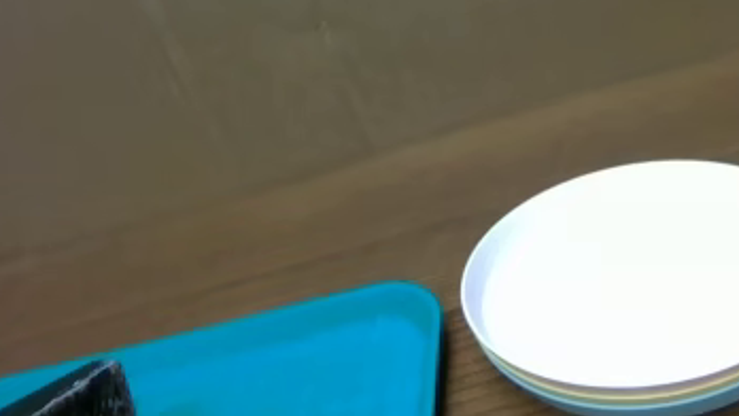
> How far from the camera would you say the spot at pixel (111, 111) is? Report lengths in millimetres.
687 millimetres
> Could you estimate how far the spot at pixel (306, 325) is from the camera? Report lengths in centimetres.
44.6 centimetres
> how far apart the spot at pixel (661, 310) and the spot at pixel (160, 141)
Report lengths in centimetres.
51.4 centimetres
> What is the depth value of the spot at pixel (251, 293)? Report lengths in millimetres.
523 millimetres
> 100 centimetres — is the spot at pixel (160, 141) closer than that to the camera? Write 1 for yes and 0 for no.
1
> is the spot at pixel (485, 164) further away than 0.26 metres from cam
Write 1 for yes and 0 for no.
1
